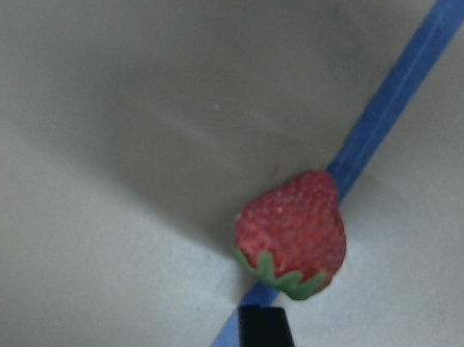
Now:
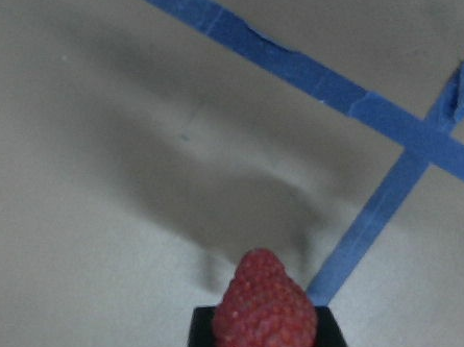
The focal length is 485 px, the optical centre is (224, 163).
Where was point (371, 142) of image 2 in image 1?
out of view
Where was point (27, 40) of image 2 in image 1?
out of view
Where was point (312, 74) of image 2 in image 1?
out of view
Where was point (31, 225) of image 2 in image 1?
[25, 64]
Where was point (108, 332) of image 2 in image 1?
[118, 197]
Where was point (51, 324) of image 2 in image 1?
[52, 188]
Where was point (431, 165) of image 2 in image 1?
out of view
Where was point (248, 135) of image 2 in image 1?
out of view
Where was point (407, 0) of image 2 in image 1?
out of view
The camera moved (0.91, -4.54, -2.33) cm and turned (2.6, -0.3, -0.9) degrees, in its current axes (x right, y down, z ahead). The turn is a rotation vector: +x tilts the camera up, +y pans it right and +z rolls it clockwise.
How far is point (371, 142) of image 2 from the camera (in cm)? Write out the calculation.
In image 1: out of view, so can't triangulate
Depth: about 15.6 cm
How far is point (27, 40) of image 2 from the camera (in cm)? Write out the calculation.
In image 1: out of view, so can't triangulate
Depth: about 15.0 cm
